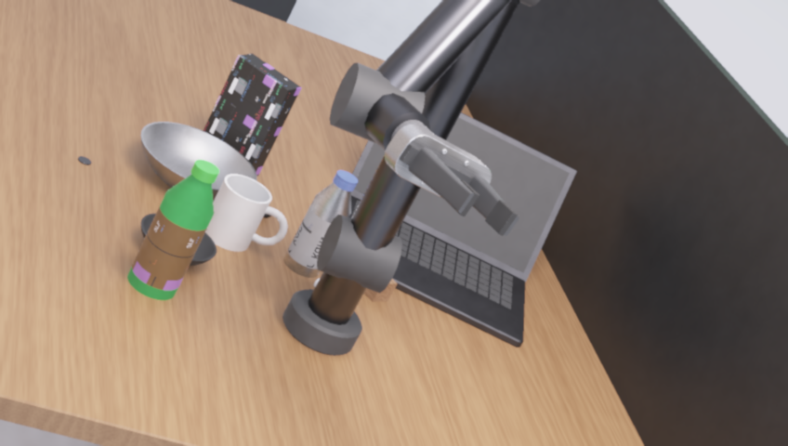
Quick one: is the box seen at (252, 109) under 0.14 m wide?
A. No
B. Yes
B
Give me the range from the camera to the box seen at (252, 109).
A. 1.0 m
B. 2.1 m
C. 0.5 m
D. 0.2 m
B
